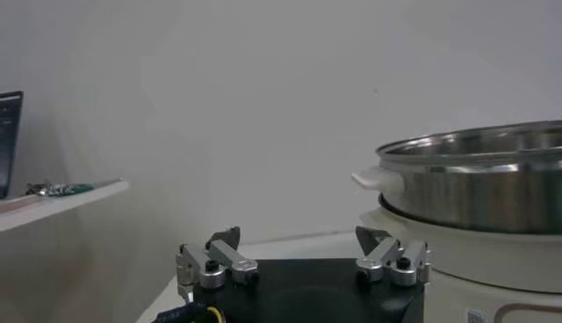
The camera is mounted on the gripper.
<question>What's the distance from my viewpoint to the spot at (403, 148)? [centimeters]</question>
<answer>roughly 47.1 cm</answer>
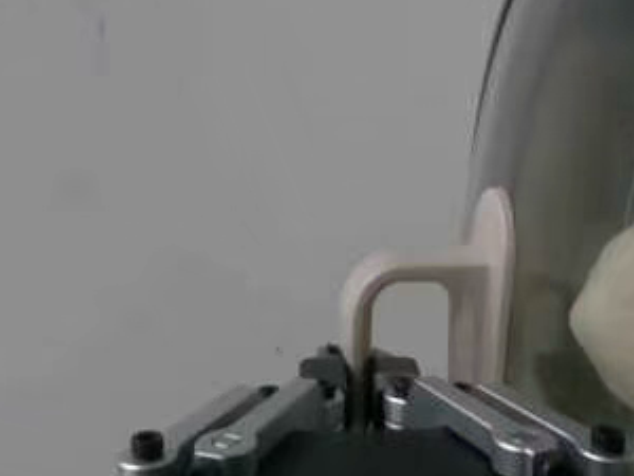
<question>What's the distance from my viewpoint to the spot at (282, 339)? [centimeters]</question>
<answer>roughly 51.8 cm</answer>
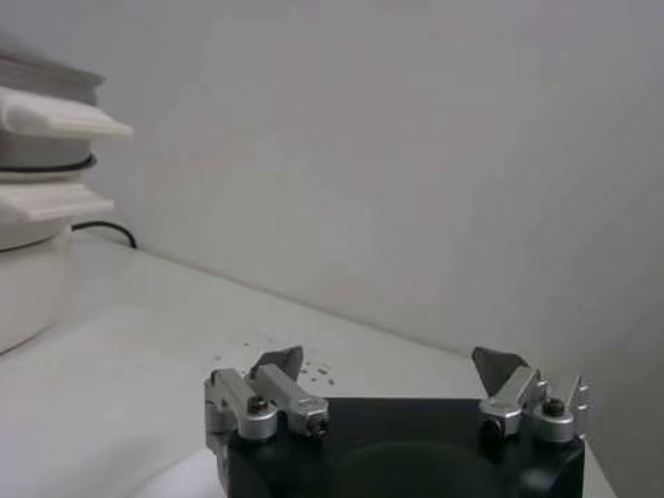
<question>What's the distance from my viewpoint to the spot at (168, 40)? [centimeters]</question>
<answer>roughly 60.5 cm</answer>
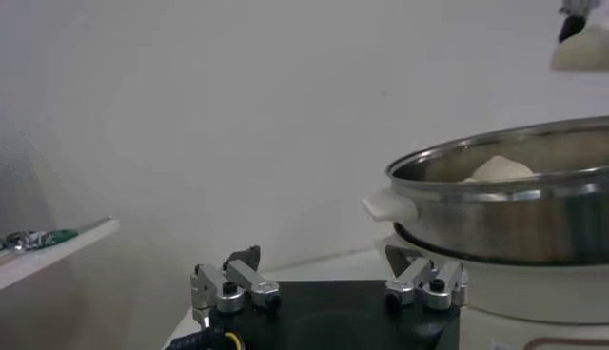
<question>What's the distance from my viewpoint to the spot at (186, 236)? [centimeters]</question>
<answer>roughly 74.5 cm</answer>
